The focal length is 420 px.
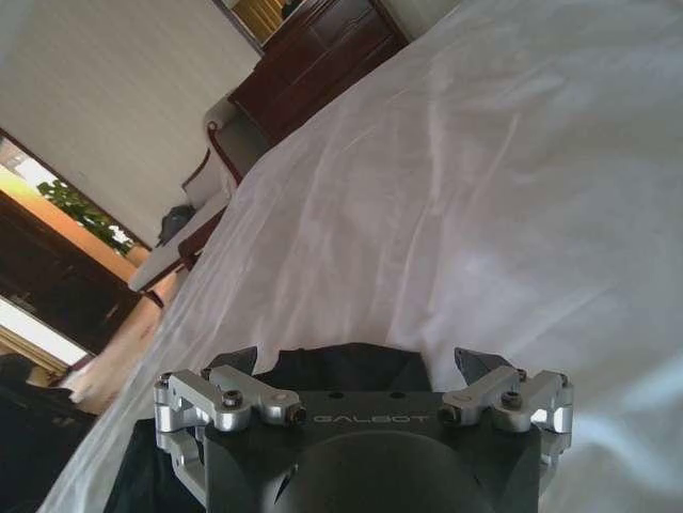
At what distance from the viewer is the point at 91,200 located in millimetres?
4109

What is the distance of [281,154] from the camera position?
1284 millimetres

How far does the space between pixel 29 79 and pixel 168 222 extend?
1582 mm

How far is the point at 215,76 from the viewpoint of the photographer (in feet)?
10.567

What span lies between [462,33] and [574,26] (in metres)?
0.386

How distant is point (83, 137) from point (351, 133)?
372.5cm

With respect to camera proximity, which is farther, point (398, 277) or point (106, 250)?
point (106, 250)

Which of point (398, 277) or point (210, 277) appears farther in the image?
point (210, 277)

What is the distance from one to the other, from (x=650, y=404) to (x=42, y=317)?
4999 mm

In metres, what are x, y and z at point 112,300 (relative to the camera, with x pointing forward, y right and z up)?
(4.682, -2.517, -0.455)

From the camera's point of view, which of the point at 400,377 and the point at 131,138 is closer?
the point at 400,377

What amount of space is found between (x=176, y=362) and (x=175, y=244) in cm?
296.1

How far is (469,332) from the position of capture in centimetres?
31.1

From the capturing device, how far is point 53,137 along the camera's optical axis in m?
3.736

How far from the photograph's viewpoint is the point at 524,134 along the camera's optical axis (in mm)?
408

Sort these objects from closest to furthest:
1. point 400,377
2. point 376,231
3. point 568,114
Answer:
point 400,377
point 568,114
point 376,231

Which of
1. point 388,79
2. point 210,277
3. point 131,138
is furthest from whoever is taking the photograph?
point 131,138

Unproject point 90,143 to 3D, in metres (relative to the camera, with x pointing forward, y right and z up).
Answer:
(3.726, -2.210, 1.047)

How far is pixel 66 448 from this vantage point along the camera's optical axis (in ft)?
9.686

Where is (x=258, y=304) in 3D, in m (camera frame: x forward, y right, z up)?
(0.606, -0.112, -0.063)

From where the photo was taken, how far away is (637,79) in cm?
36.0

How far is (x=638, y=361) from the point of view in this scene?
0.216m

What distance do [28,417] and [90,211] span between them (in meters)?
2.701
